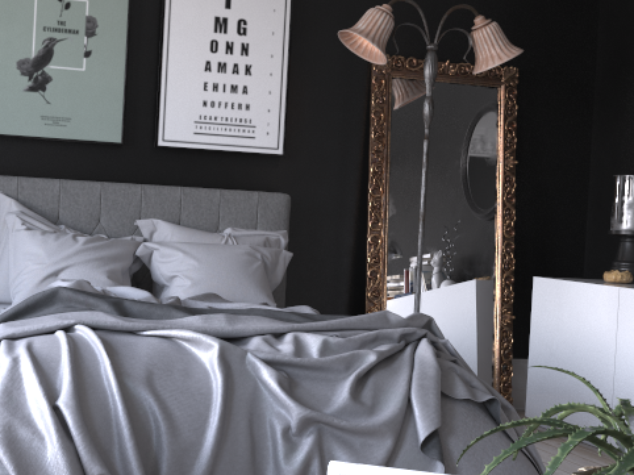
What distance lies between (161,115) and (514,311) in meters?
2.61

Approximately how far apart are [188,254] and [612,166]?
289cm

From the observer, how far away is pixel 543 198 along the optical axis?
7601 millimetres

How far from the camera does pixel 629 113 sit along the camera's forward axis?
7295mm

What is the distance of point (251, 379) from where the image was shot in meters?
4.24

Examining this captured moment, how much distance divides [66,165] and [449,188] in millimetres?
2350

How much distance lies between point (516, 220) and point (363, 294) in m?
1.14

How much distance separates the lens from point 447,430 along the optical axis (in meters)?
4.32

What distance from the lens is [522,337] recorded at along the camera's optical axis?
758cm

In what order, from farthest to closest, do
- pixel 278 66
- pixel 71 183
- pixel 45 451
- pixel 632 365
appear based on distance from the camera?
pixel 278 66, pixel 71 183, pixel 632 365, pixel 45 451

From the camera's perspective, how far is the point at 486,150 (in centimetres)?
739

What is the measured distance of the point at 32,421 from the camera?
3865 millimetres

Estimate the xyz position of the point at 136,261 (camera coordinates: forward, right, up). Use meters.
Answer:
(6.35, -0.99, -0.13)

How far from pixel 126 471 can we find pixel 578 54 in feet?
16.0

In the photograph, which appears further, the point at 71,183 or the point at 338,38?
the point at 338,38

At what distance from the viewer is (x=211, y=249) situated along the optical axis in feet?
20.6

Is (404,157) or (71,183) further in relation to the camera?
(404,157)

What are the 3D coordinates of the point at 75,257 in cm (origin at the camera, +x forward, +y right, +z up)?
(599, -125, -10)

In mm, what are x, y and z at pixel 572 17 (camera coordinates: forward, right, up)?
(7631, 1659, 1426)

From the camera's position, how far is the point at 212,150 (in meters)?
6.86

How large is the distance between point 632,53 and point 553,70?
0.52 m

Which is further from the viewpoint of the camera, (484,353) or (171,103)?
(484,353)

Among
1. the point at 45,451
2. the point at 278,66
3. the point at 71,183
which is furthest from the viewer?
the point at 278,66
